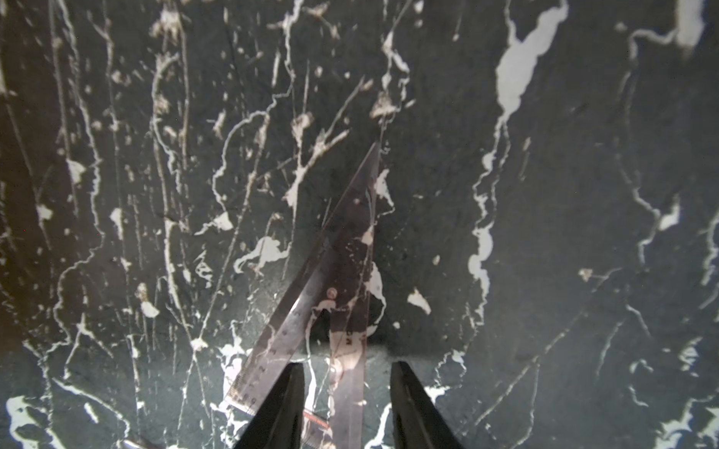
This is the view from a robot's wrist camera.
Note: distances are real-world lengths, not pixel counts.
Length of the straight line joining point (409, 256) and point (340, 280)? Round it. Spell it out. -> three centimetres
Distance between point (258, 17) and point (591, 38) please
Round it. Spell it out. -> ten centimetres
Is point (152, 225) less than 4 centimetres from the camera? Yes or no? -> no
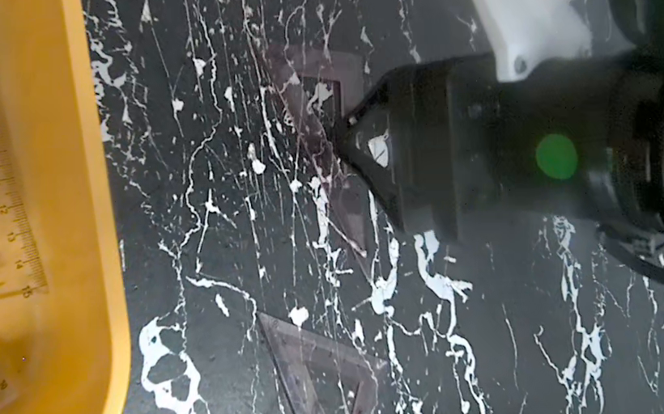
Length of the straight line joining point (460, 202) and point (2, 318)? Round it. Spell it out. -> seventeen centimetres
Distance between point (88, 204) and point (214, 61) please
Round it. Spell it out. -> twelve centimetres
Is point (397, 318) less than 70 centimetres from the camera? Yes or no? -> yes
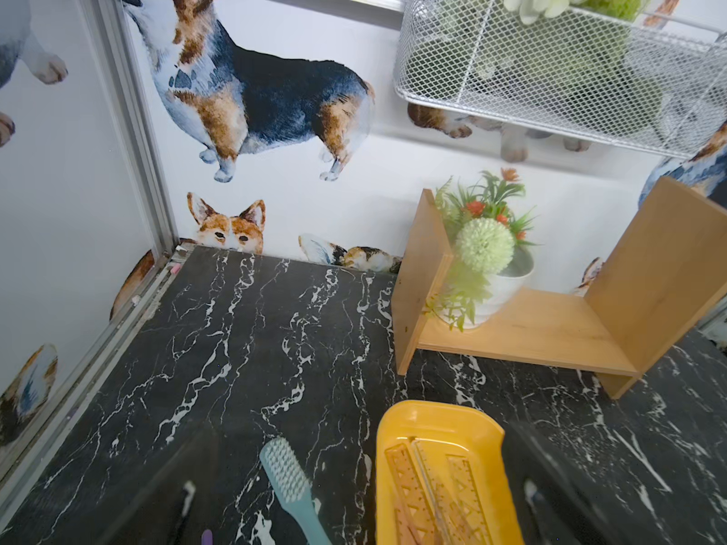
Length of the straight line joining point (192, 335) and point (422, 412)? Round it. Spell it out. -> thirty-five centimetres
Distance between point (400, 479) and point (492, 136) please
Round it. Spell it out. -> fifty centimetres
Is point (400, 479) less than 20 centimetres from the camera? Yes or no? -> no
